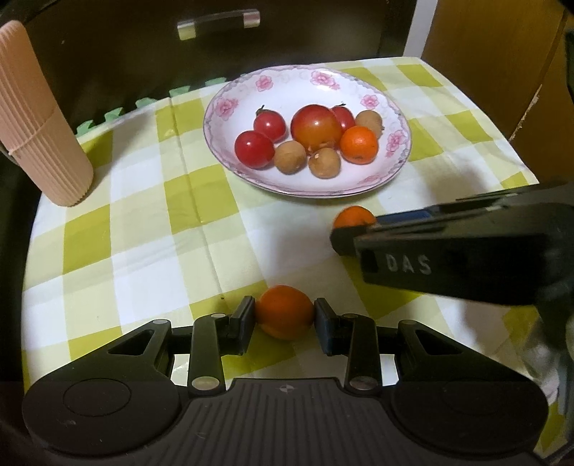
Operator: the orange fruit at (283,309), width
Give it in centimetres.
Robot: 3.1cm.
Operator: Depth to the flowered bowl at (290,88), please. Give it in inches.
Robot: 9.9in.
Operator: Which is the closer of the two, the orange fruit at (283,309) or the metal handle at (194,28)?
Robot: The orange fruit.
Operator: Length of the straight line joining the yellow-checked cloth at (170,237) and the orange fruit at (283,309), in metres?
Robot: 0.109m.
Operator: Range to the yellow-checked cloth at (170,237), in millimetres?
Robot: 190mm.
